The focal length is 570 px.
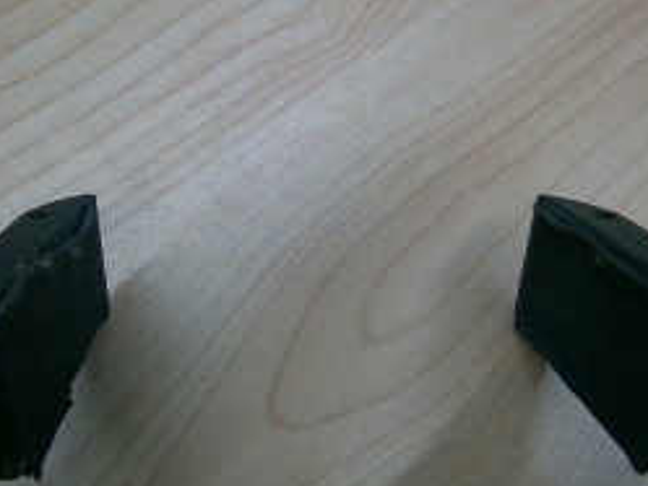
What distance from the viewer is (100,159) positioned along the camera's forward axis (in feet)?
0.374

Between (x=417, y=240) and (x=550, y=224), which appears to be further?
(x=417, y=240)

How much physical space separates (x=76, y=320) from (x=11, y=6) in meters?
0.094

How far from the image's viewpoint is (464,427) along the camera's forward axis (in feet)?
0.322

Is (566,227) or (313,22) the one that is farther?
(313,22)

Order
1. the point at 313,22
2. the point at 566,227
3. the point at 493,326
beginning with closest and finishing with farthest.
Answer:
the point at 566,227 < the point at 493,326 < the point at 313,22

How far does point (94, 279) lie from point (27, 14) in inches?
3.25

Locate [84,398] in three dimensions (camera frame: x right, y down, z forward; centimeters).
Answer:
(-4.1, 2.7, 9.4)

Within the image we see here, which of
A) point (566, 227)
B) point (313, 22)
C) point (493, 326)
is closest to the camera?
point (566, 227)

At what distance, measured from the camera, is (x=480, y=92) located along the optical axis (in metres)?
0.129

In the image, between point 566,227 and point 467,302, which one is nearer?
point 566,227

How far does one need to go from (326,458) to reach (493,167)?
68 mm

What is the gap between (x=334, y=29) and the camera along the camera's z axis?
0.134 meters

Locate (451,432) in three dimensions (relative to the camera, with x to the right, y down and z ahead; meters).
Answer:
(0.021, 0.032, 0.098)

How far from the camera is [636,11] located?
144 mm

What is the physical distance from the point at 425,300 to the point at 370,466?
3.2 cm

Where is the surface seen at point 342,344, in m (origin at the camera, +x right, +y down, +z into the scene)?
(0.003, 0.018, 0.102)

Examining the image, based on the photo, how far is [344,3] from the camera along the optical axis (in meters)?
0.138

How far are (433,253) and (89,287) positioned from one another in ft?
0.208

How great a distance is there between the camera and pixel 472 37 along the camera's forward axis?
0.447 feet

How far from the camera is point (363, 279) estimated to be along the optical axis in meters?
0.108

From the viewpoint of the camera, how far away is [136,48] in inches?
5.01

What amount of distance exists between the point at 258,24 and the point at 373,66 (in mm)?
29
